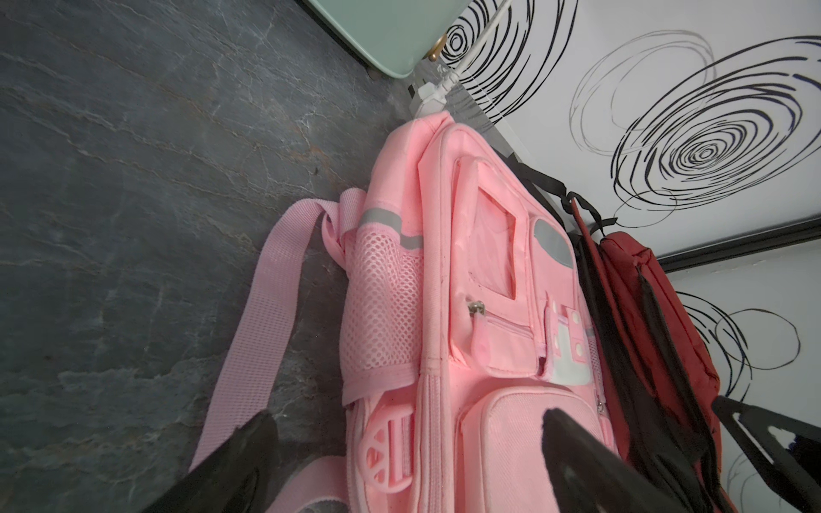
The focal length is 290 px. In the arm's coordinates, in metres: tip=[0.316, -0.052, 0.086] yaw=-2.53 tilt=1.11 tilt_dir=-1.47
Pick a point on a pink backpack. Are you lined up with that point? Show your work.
Pink backpack: at (468, 348)
Spot straight below the gripper: (299, 413)
Offset right in the image ≈ 0.073 m
Offset up in the image ≈ 0.032 m
Image right, in the arm's axes = (cos(yaw), sin(yaw)) = (cos(-2.53), sin(-2.53)) = (-0.819, -0.574)
Image up, in the arm's axes = (-sin(yaw), cos(yaw)) = (0.574, -0.819)
Move = offset right × image right + offset up × image up = 0.073 × (-0.819, -0.574) + 0.032 × (0.574, -0.819) = (-0.041, -0.068) m
New position = tip + move = (0.316, -0.052) + (-0.041, -0.068) = (0.275, -0.120) m
Length of the move = √((-0.041)² + (-0.068)²) = 0.079 m
Lined up (within 0.02 m)? 0.079 ≥ 0.02, so no
